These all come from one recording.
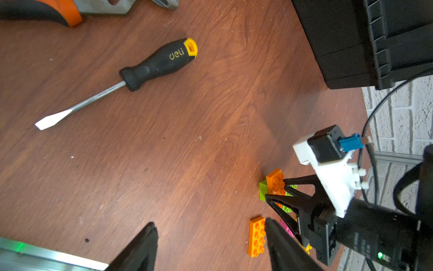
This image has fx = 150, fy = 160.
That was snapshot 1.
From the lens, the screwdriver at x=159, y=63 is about 16 centimeters away.
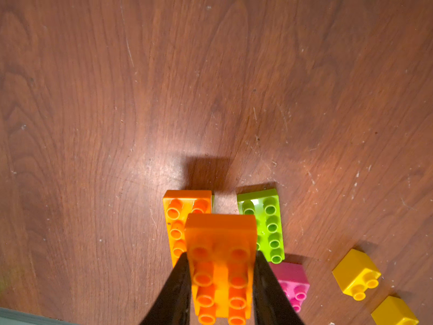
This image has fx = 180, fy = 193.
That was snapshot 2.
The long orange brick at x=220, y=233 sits 8 centimeters from the camera.
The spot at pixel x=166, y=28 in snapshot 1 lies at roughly 18 centimeters from the camera.
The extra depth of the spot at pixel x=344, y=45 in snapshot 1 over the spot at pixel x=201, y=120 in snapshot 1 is 9 centimeters.
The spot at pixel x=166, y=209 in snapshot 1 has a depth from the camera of 20 centimeters.
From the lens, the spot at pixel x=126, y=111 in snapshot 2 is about 13 centimeters away.
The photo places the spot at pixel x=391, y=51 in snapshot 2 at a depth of 10 centimeters.
